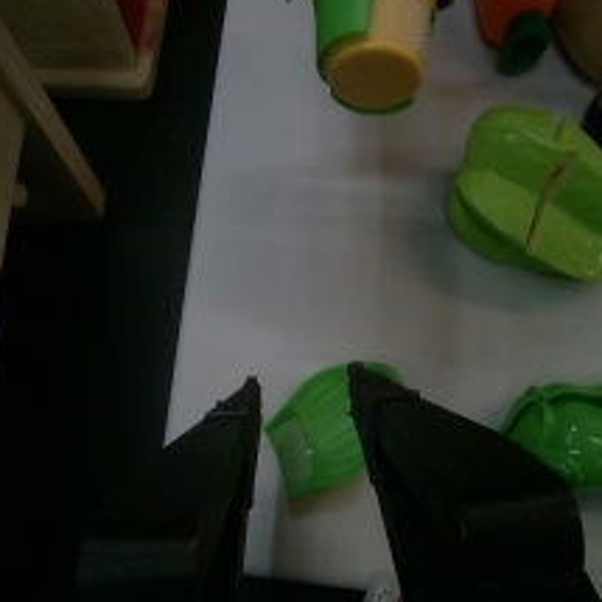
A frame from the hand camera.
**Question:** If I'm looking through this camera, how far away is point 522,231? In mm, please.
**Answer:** 157 millimetres

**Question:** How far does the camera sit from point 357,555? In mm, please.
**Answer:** 151 millimetres

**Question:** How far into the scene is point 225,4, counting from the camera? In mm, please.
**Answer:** 227 millimetres

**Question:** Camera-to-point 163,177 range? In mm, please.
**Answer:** 200 millimetres

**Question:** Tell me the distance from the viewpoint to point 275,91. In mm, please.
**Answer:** 205 millimetres

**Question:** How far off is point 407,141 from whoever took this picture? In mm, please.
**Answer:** 196 millimetres

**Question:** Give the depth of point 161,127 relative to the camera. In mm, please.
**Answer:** 207 millimetres

